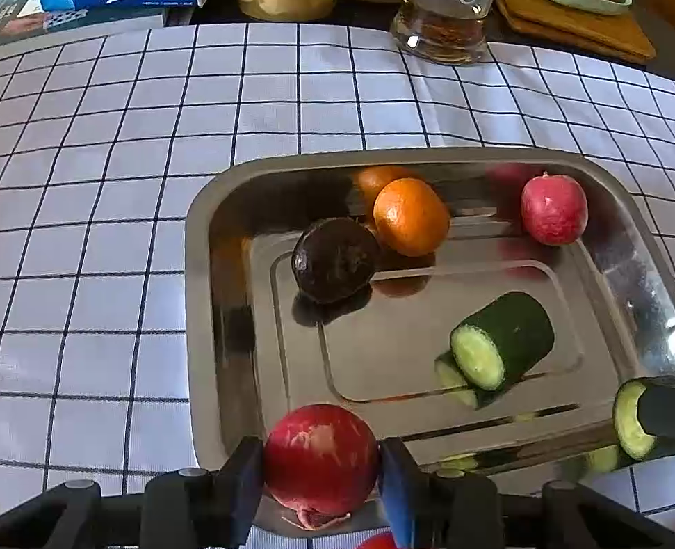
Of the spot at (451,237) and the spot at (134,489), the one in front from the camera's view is the spot at (134,489).
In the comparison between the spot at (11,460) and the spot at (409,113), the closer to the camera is the spot at (11,460).
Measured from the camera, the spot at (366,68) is 0.375 metres away.
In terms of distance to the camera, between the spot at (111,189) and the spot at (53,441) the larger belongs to the spot at (111,189).
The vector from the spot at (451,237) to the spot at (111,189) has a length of 0.205 metres.
